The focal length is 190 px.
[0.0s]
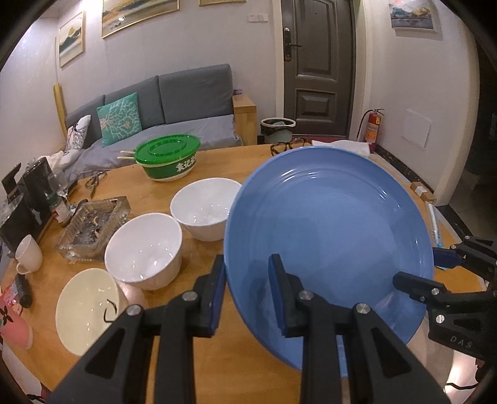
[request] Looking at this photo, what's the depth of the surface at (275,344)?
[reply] About 8.7 centimetres from the camera.
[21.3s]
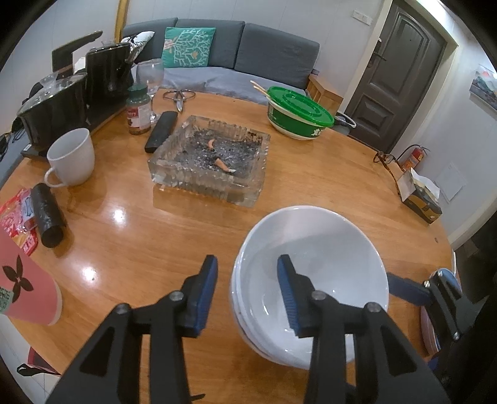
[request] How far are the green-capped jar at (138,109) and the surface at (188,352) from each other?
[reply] Around 36.8 centimetres.
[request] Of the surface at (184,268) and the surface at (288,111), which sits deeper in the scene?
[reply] The surface at (288,111) sits farther back.
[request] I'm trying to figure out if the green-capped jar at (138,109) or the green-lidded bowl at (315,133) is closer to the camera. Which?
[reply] That would be the green-capped jar.
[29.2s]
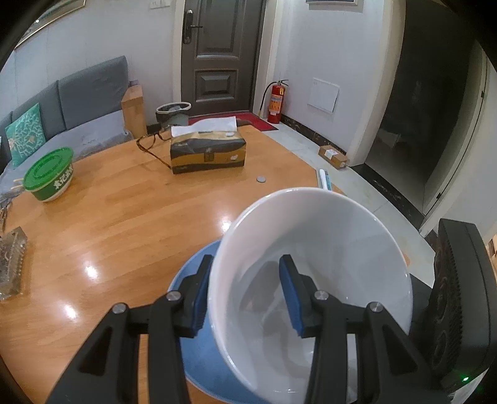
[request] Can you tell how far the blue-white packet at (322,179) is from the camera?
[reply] It's about 40.9 centimetres away.
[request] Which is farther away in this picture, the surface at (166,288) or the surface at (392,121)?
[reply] Farther: the surface at (392,121)
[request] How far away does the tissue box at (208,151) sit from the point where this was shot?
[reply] Looks like 35.7 centimetres.
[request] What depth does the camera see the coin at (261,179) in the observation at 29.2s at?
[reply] I'd estimate 39.2 centimetres.
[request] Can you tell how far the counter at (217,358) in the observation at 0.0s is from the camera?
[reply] About 16.2 centimetres.
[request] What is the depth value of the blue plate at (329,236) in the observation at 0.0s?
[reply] The blue plate at (329,236) in the observation at 0.0s sits about 14.9 centimetres away.
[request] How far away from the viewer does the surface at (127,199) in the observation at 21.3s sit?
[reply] Looks like 21.7 centimetres.
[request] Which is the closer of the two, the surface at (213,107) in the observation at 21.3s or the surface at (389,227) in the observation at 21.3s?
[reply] It looks like the surface at (389,227) in the observation at 21.3s is nearer.
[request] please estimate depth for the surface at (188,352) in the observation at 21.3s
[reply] 13.4 centimetres or so.
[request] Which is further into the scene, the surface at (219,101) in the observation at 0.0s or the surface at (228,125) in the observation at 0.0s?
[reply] Looks like the surface at (219,101) in the observation at 0.0s.
